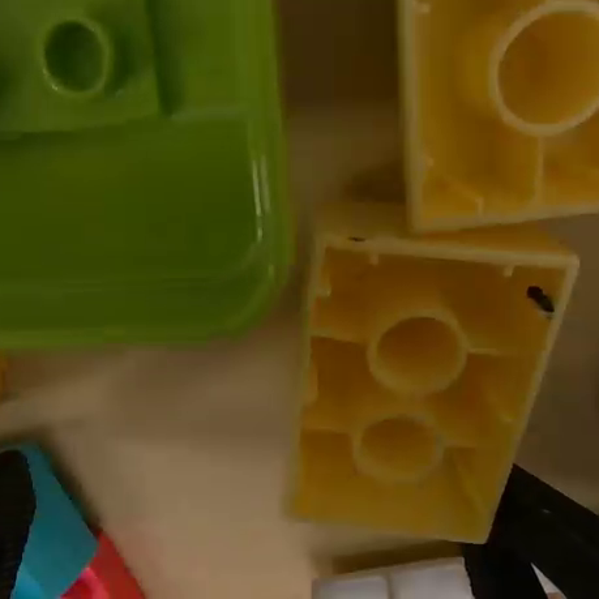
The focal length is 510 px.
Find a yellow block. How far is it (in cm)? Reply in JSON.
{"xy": [419, 379], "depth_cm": 6.9}
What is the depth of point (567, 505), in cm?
6.8
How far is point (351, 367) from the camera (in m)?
0.075
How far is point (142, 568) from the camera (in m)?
0.125
